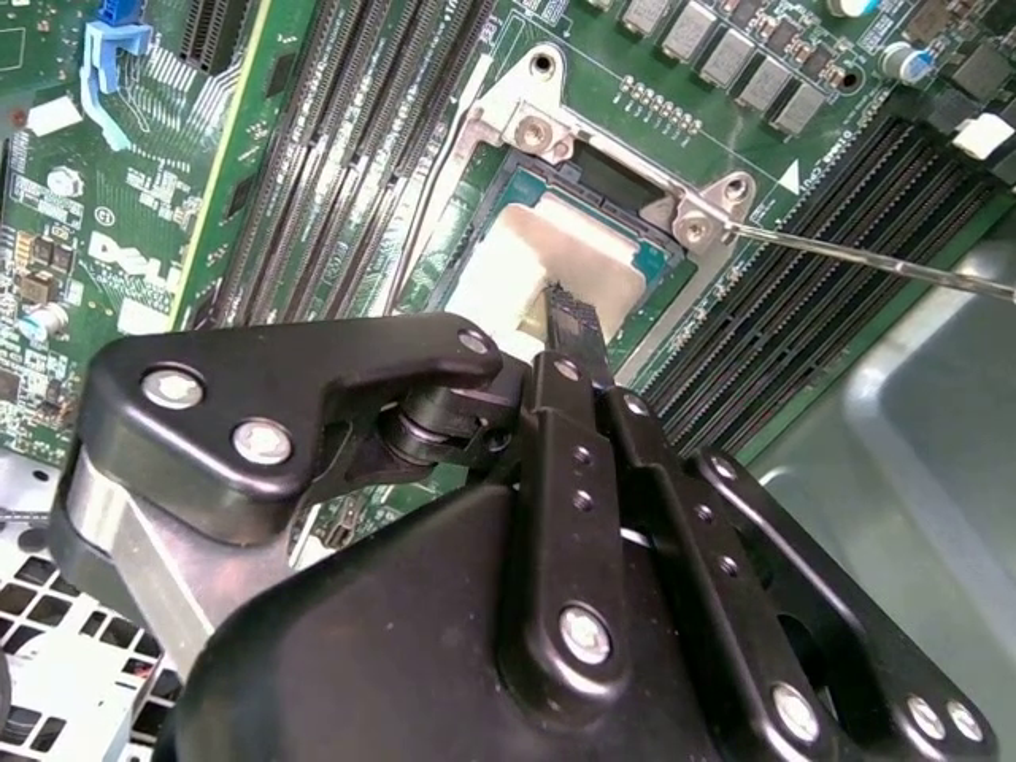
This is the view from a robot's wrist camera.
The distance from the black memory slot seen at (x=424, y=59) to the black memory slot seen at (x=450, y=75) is 0.6 centimeters.
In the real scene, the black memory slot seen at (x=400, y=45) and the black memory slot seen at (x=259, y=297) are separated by 7.6 centimeters, point to point.
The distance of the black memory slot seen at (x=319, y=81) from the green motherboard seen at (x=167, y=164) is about 4.7 centimeters.
